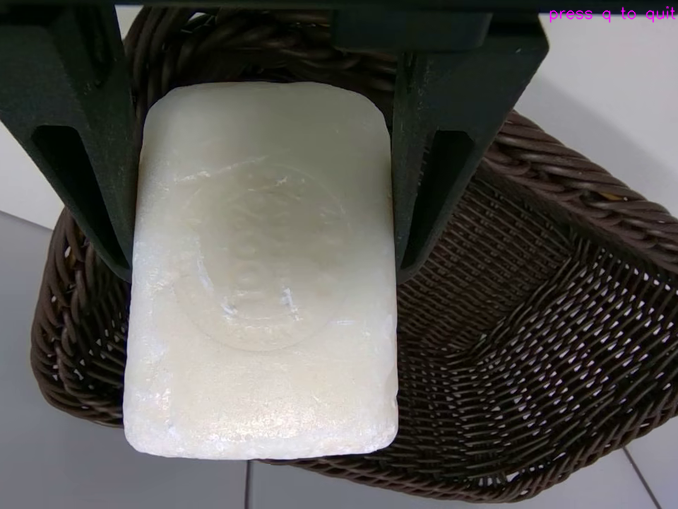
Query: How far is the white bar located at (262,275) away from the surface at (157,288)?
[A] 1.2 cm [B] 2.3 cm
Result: [B] 2.3 cm
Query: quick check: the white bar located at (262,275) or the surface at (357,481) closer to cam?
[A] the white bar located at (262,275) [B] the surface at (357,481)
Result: [A] the white bar located at (262,275)
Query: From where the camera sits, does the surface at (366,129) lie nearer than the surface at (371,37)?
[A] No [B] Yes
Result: [A] No
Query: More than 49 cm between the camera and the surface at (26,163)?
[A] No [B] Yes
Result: [A] No
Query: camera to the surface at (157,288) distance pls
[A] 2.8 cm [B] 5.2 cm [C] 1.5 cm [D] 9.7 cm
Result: [D] 9.7 cm
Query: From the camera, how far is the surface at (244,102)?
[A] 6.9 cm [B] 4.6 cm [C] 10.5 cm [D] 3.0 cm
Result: [C] 10.5 cm
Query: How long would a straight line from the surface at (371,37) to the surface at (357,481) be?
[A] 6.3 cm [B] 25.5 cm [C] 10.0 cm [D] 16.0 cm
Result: [B] 25.5 cm
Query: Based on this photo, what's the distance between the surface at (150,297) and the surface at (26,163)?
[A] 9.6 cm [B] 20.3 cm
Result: [B] 20.3 cm
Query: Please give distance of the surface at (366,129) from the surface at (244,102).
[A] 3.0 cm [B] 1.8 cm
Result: [A] 3.0 cm
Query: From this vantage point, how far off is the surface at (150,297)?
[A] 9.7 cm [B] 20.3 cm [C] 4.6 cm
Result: [A] 9.7 cm
